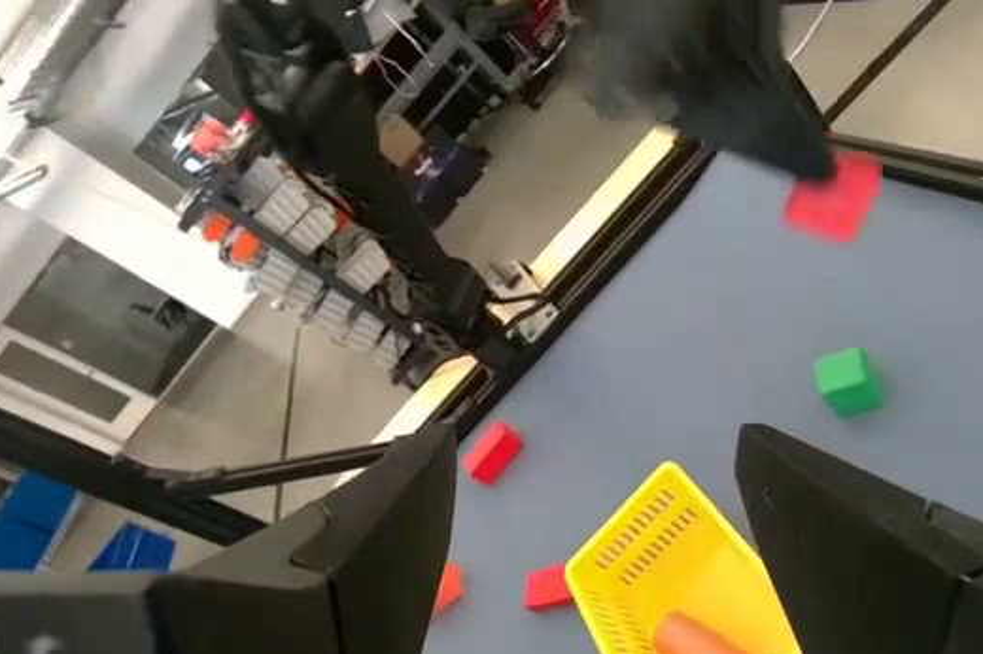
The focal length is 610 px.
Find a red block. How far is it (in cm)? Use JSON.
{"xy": [490, 456], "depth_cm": 63.8}
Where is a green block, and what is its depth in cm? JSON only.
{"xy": [847, 386], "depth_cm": 39.0}
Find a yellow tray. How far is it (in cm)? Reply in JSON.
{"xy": [668, 560], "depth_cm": 44.1}
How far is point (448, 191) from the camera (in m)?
3.740
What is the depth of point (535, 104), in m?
3.943
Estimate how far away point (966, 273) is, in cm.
40.5
